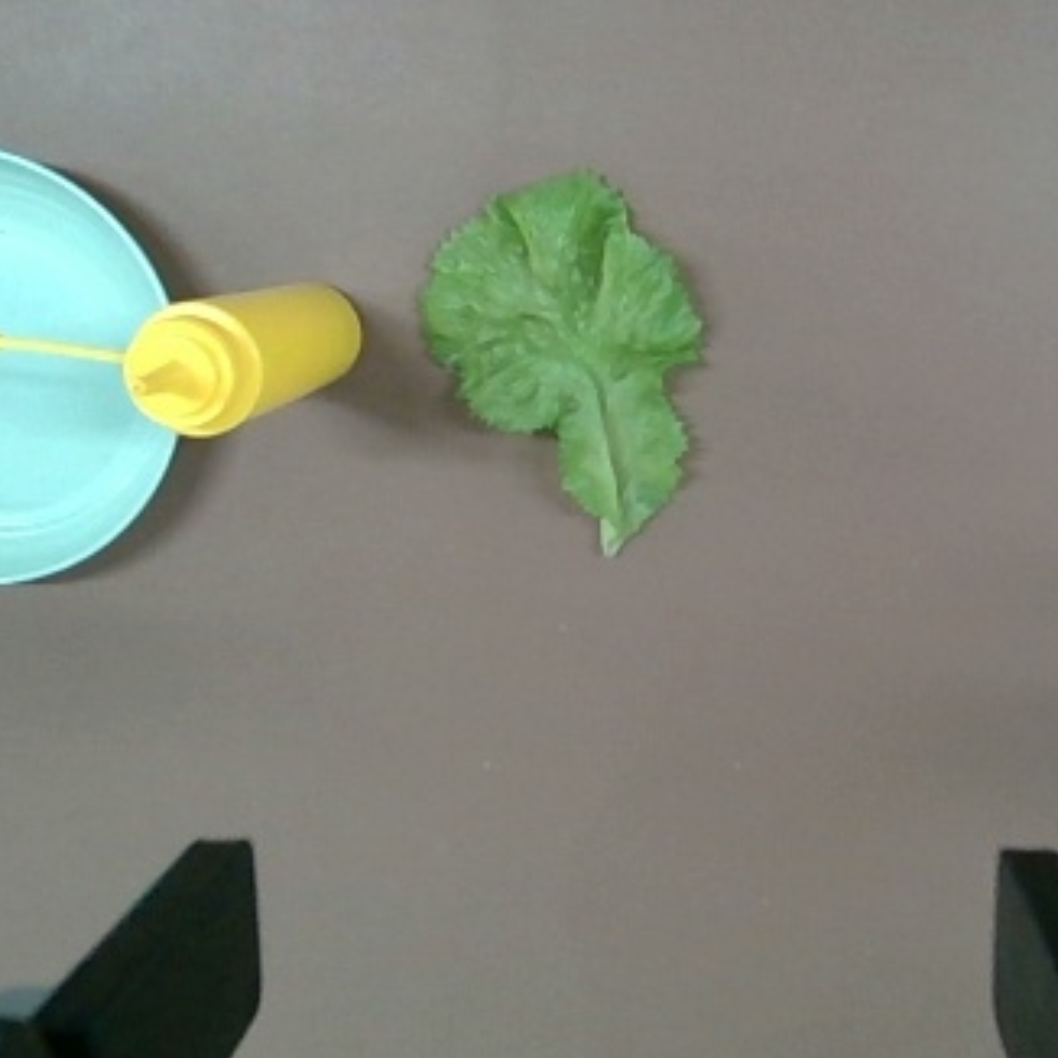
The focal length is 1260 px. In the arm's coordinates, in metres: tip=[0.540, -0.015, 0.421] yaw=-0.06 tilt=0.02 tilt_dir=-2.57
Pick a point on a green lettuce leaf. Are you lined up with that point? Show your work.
Green lettuce leaf: at (559, 316)
Spot straight below the gripper: (703, 435)
Gap right in the picture: about -0.064 m
Gap up in the picture: about 0.056 m
Picture right, in the arm's axes = (cos(yaw), sin(yaw)) = (cos(-0.06), sin(-0.06)) = (0.998, -0.060)
Picture up, in the arm's axes = (-sin(yaw), cos(yaw)) = (0.060, 0.998)
Move = gap right * picture right + gap up * picture up = -0.064 * (0.998, -0.060) + 0.056 * (0.060, 0.998) = (-0.061, 0.060) m
Goal = tip + move = (0.540, -0.015) + (-0.061, 0.060) = (0.479, 0.045) m
Length of the move = sqrt((-0.061)^2 + 0.060^2) = 0.086 m
Lined up (within 0.02 m)? 0.086 >= 0.02, so no
